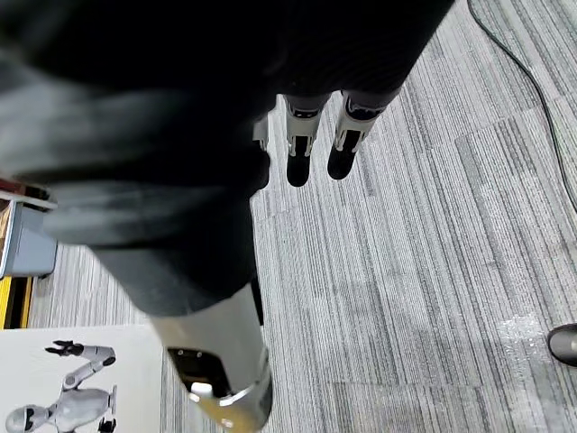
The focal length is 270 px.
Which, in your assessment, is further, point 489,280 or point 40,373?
point 40,373

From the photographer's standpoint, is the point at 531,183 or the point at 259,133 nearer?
the point at 259,133

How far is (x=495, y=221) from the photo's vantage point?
0.49 m

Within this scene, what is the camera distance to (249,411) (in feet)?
0.30

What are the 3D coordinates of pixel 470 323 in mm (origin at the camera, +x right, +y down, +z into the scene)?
(337, 171, 481)

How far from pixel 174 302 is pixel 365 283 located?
0.59 meters

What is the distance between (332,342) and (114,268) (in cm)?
63.4

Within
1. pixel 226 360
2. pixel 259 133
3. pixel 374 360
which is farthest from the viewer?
pixel 374 360

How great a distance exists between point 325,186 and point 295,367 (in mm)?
462

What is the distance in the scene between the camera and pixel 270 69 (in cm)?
5.2

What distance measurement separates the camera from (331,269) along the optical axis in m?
0.65

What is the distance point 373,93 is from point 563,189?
1.884 ft

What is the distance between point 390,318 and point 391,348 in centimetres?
5.7

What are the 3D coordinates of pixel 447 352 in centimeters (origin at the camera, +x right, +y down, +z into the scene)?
(30.4, 22.7, 49.3)

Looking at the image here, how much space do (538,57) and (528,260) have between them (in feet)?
1.33

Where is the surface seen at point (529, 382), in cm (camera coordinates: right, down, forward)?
(39.8, 24.6, 42.3)

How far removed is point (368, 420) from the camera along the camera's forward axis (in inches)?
21.50

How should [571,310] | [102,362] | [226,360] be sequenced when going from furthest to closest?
[102,362], [571,310], [226,360]

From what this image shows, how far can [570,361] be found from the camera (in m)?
0.42

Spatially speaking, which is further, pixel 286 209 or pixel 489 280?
pixel 286 209

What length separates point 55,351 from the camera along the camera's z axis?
76.5 centimetres

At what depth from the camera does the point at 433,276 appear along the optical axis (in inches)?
20.69

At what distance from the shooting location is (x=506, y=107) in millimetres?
516
